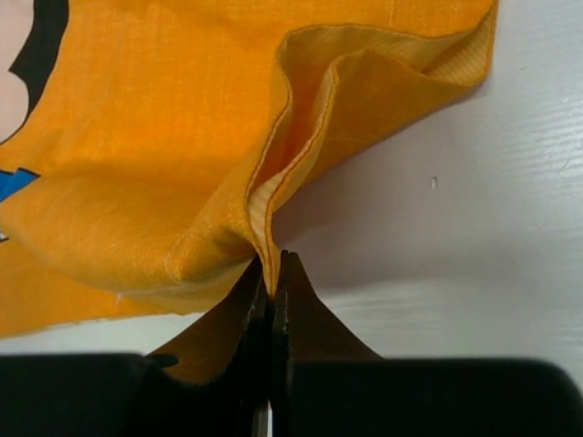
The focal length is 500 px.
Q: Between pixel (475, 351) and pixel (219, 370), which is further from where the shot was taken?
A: Pixel (475, 351).
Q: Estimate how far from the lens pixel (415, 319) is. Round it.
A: About 9 inches.
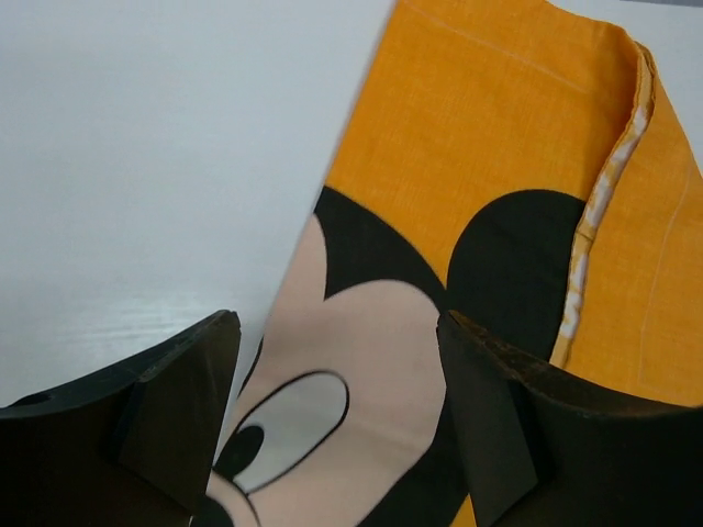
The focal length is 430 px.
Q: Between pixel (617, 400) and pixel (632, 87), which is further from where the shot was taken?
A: Pixel (632, 87).
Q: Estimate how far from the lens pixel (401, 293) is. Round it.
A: About 9 inches.
